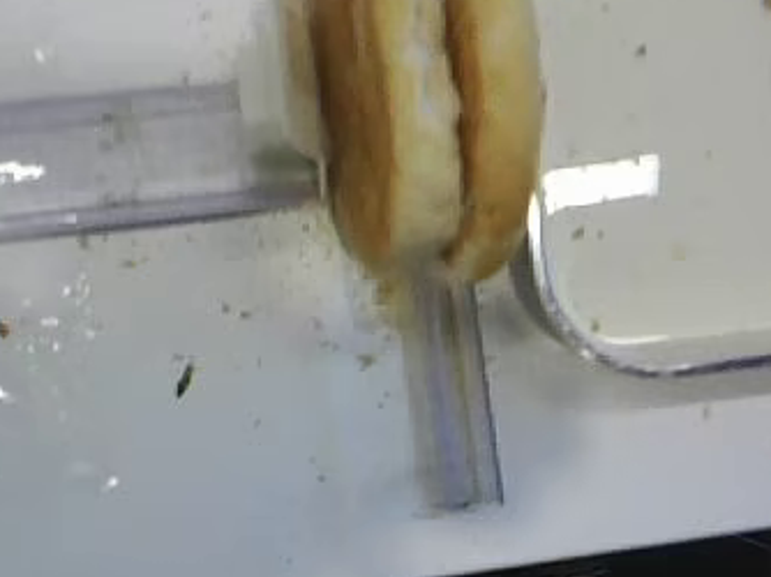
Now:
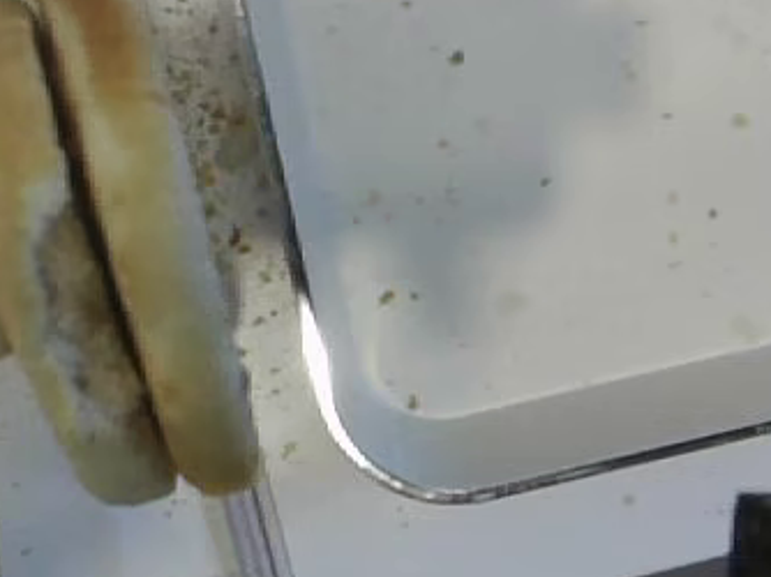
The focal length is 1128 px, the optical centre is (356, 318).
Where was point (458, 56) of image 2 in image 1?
[642, 49]
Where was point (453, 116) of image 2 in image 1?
[638, 94]
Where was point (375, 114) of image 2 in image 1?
[577, 86]
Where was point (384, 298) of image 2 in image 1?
[576, 234]
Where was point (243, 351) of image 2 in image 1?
hidden
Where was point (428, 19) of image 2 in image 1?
[621, 22]
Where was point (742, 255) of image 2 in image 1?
out of view
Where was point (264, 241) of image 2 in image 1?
hidden
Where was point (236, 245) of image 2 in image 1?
hidden
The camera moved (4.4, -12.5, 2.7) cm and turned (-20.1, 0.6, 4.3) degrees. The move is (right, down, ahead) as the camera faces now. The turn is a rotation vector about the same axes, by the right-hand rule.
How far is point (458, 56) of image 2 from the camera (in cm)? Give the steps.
Match in image 1: (642, 49)
Lens distortion: small
Without the rotation = (642, 49) rotated by (20.1, -0.6, -4.3) degrees = (636, -453)
Parallax in y = -453 - 56 = -509 px
Pixels from centre = -453 - 318 = -771 px
Depth = (focal length × move down - pixels from centre × move ahead) / parallax = (1128 × (-12.5) - (-771) × 2.7) / (-509) = (-14100 - (-2081.7)) / (-509) = -12018.3 / (-509) = 23.6 cm
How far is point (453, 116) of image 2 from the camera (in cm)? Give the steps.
Match in image 1: (638, 94)
Lens distortion: small
Without the rotation = (638, 94) rotated by (20.1, -0.6, -4.3) degrees = (631, -392)
Parallax in y = -392 - 116 = -508 px
Pixels from centre = -392 - 318 = -710 px
Depth = (focal length × move down - pixels from centre × move ahead) / parallax = (1128 × (-12.5) - (-710) × 2.7) / (-508) = (-14100 - (-1917)) / (-508) = -12183 / (-508) = 24.0 cm
